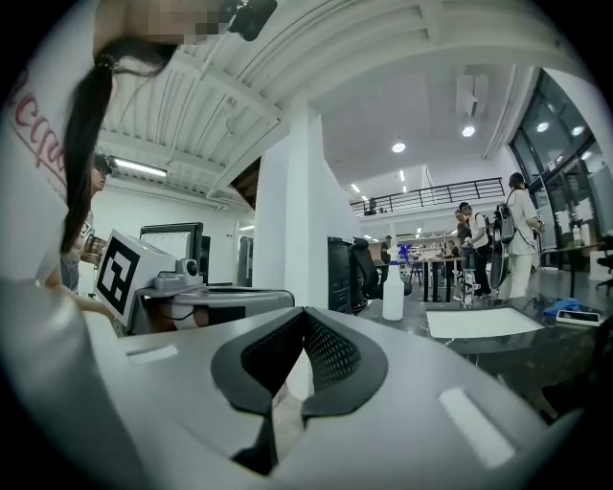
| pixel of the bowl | Not in view |
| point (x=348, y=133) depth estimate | 14.3ft |
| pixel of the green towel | Not in the image |
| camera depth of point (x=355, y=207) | 21.9ft |
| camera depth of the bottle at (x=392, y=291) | 1.5ft |
